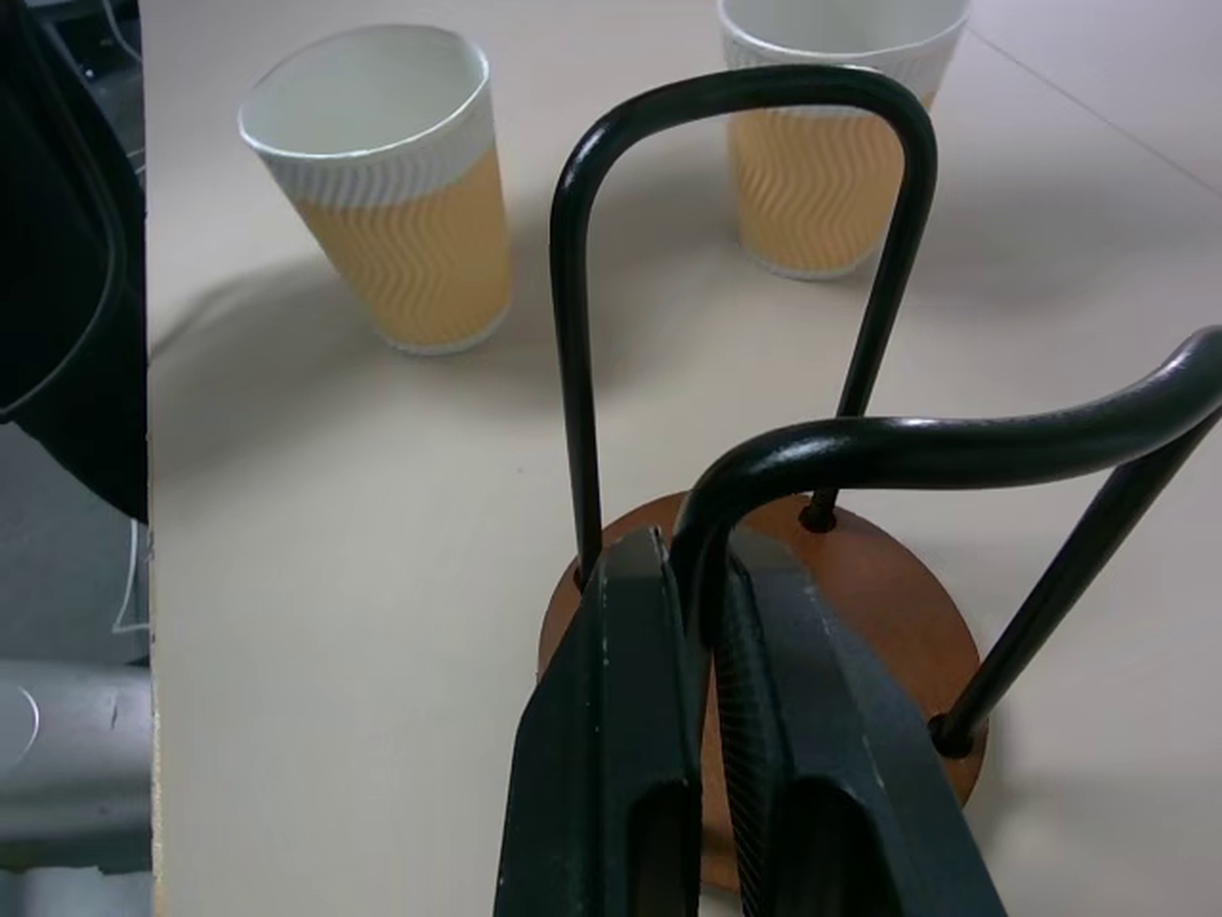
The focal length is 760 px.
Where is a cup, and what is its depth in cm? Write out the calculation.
Position in the image: (367, 125)
Edge pixels: (321, 243), (493, 123)
Size in pixels = √((493 − 321)² + (243 − 123)²) = 210 px
Real size ≈ 6.4 cm
Distance = focal length × real size ÷ size in pixels = 760 × 6.4 ÷ 210 = 23.2 cm
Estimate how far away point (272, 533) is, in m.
0.239
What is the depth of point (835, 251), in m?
0.270
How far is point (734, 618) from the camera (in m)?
0.076
